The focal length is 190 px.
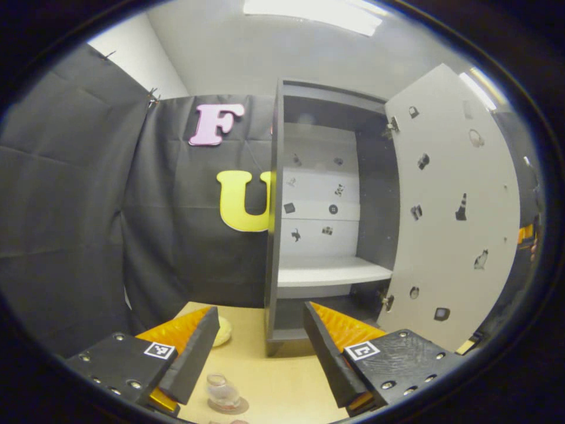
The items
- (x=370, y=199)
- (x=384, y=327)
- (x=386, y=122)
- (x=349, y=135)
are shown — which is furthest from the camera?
(x=349, y=135)

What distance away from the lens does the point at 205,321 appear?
0.341ft

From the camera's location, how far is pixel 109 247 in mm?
559

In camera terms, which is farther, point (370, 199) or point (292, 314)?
point (370, 199)

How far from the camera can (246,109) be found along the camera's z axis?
3.014 ft

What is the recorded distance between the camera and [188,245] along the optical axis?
76.6 cm

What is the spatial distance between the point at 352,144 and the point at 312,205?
38.1 cm

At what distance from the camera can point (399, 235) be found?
468 millimetres

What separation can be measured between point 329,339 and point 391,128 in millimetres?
638

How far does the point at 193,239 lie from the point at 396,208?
0.81m

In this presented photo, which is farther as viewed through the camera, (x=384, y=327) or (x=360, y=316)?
(x=360, y=316)

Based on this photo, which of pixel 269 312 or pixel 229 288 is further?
pixel 229 288

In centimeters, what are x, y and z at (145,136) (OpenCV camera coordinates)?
(-72.9, -47.8, 74.4)

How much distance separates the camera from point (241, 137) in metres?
0.89

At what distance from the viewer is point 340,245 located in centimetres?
73.7

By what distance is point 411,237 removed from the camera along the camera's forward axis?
41.4 centimetres

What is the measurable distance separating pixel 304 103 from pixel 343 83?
67.67 inches

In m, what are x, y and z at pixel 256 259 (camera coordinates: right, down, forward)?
(-0.115, 0.245, 0.811)

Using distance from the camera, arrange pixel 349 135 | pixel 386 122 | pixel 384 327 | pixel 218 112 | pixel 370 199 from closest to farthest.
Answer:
pixel 384 327 → pixel 386 122 → pixel 370 199 → pixel 349 135 → pixel 218 112

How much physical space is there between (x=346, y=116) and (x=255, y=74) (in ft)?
7.24

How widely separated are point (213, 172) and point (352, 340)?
0.89 meters

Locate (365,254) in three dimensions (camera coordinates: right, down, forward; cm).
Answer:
(32.6, 18.1, 66.1)

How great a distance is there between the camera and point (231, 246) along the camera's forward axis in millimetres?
798
